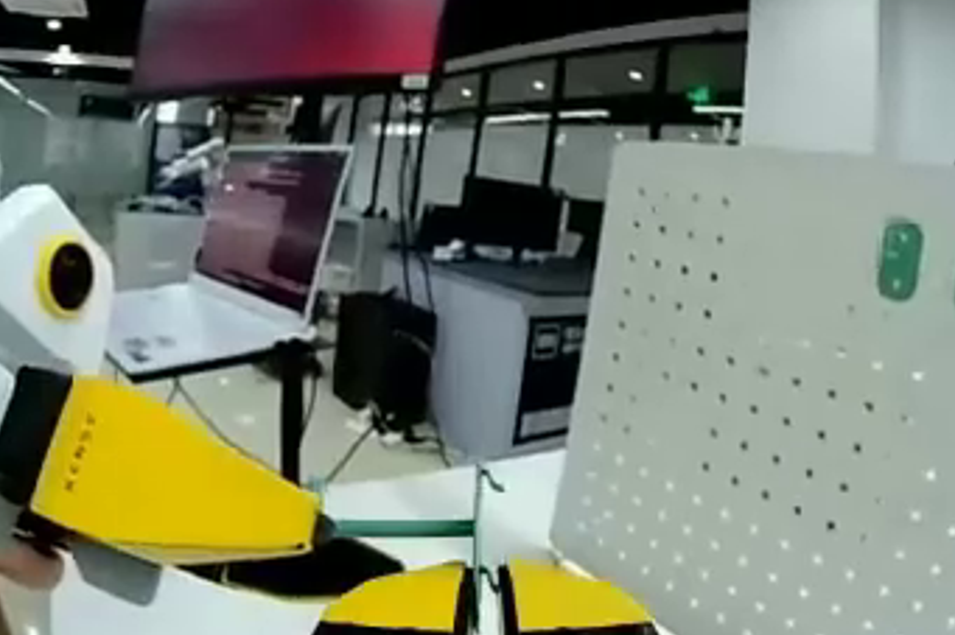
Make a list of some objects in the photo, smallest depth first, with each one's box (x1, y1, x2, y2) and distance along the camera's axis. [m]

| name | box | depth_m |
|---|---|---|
| green plastic oval piece | [877, 218, 924, 302] | 0.273 |
| silver laptop | [106, 145, 350, 378] | 0.796 |
| black computer monitor | [414, 204, 462, 249] | 2.995 |
| black computer monitor | [462, 176, 563, 252] | 3.087 |
| black computer monitor | [566, 199, 605, 260] | 4.197 |

